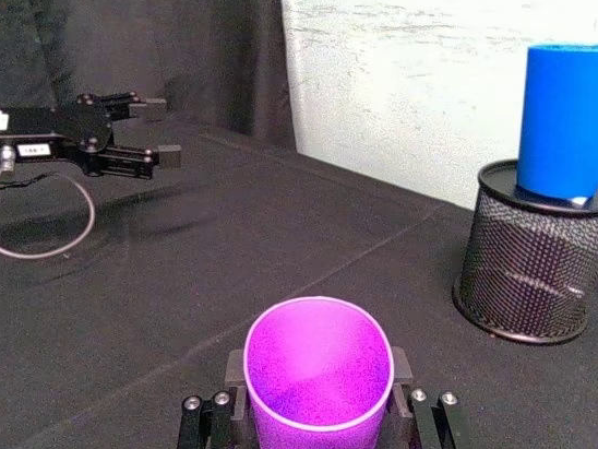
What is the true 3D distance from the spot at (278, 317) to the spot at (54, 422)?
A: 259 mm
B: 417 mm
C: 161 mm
C

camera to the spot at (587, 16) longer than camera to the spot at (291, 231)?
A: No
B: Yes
B

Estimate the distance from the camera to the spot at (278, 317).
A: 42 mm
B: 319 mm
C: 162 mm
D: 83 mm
C

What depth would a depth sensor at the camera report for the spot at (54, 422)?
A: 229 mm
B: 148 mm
A

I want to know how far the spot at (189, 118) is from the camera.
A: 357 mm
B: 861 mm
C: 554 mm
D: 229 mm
B

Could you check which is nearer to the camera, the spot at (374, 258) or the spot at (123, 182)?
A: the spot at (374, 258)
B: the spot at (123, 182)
A

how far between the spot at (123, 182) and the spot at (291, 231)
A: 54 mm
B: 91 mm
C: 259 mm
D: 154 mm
C

